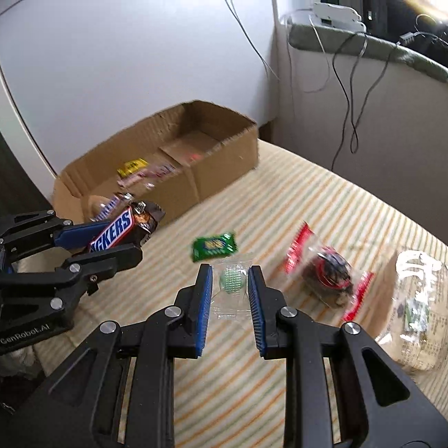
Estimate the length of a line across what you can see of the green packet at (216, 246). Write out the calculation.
Physical size ~ 4.6 cm
Edges: (190, 251), (236, 243)
Size in the image = sqrt((236 - 190)**2 + (251 - 243)**2) = 47 px
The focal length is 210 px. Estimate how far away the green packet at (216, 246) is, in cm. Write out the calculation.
Depth = focal length * physical size / size in the image = 210 * 4.6 / 47 = 20.6 cm
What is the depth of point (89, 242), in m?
0.14
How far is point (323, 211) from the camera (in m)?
0.22
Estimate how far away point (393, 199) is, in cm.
45.6
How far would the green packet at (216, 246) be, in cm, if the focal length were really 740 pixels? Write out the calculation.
Depth = focal length * physical size / size in the image = 740 * 4.6 / 47 = 72.4 cm
